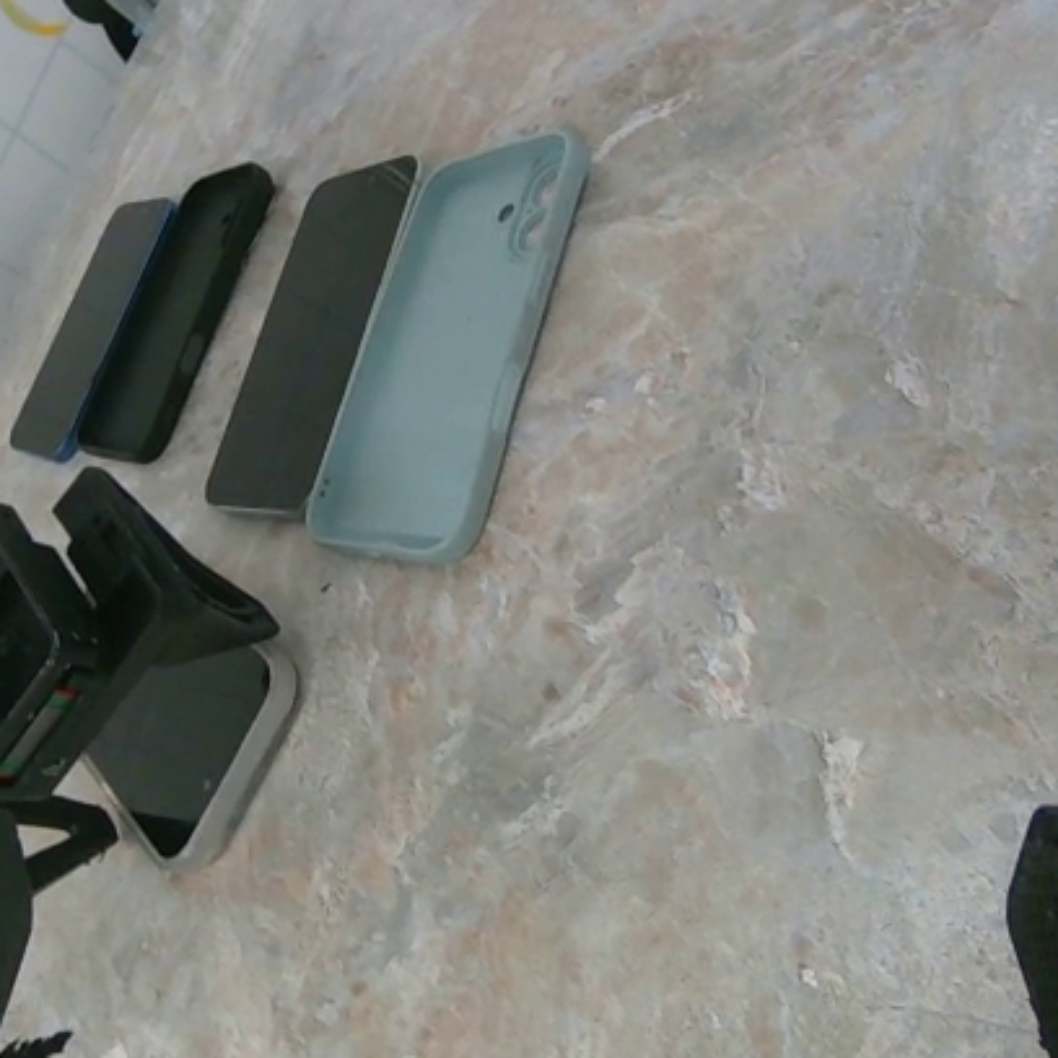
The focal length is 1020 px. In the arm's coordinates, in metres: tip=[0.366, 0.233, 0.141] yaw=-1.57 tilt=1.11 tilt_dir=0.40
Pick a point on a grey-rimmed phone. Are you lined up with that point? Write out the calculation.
Grey-rimmed phone: at (193, 740)
Spot straight below the gripper: (957, 962)
Gap right in the picture ≈ -0.220 m
Gap up in the picture ≈ 0.074 m
Picture right, in the arm's axes = (cos(yaw), sin(yaw)) = (cos(-1.57), sin(-1.57)) = (0.001, -1.000)
Picture up, in the arm's axes = (-sin(yaw), cos(yaw)) = (1.000, 0.001)
Move = gap right × picture right + gap up × picture up = -0.220 × (0.001, -1.000) + 0.074 × (1.000, 0.001) = (0.074, 0.220) m
New position = tip + move = (0.366, 0.233) + (0.074, 0.220) = (0.440, 0.453) m
Distance to move = √(0.074² + 0.220²) = 0.232 m
Lined up (within 0.02 m)? 0.232 ≥ 0.02, so no
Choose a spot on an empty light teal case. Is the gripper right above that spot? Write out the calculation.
Empty light teal case: at (452, 346)
Spot straight below the gripper: (957, 962)
Gap right in the picture ≈ -0.124 m
Gap up in the picture ≈ 0.195 m
Picture right, in the arm's axes = (cos(yaw), sin(yaw)) = (cos(-1.57), sin(-1.57)) = (0.001, -1.000)
Picture up, in the arm's axes = (-sin(yaw), cos(yaw)) = (1.000, 0.001)
Move = gap right × picture right + gap up × picture up = -0.124 × (0.001, -1.000) + 0.195 × (1.000, 0.001) = (0.195, 0.124) m
New position = tip + move = (0.366, 0.233) + (0.195, 0.124) = (0.561, 0.357) m
Distance to move = √(0.195² + 0.124²) = 0.231 m
Lined up (within 0.02 m)? 0.231 ≥ 0.02, so no
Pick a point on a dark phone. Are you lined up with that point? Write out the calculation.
Dark phone: at (315, 333)
Spot straight below the gripper: (957, 962)
Gap right in the picture ≈ -0.185 m
Gap up in the picture ≈ 0.225 m
Picture right, in the arm's axes = (cos(yaw), sin(yaw)) = (cos(-1.57), sin(-1.57)) = (0.001, -1.000)
Picture up, in the arm's axes = (-sin(yaw), cos(yaw)) = (1.000, 0.001)
Move = gap right × picture right + gap up × picture up = -0.185 × (0.001, -1.000) + 0.225 × (1.000, 0.001) = (0.225, 0.185) m
New position = tip + move = (0.366, 0.233) + (0.225, 0.185) = (0.591, 0.418) m
Distance to move = √(0.225² + 0.185²) = 0.291 m
Lined up (within 0.02 m)? 0.291 ≥ 0.02, so no
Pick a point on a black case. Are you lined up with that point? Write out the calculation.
Black case: at (180, 307)
Spot straight below the gripper: (957, 962)
Gap right in the picture ≈ -0.289 m
Gap up in the picture ≈ 0.292 m
Picture right, in the arm's axes = (cos(yaw), sin(yaw)) = (cos(-1.57), sin(-1.57)) = (0.001, -1.000)
Picture up, in the arm's axes = (-sin(yaw), cos(yaw)) = (1.000, 0.001)
Move = gap right × picture right + gap up × picture up = -0.289 × (0.001, -1.000) + 0.292 × (1.000, 0.001) = (0.292, 0.289) m
New position = tip + move = (0.366, 0.233) + (0.292, 0.289) = (0.658, 0.522) m
Distance to move = √(0.292² + 0.289²) = 0.411 m
Lined up (within 0.02 m)? 0.411 ≥ 0.02, so no
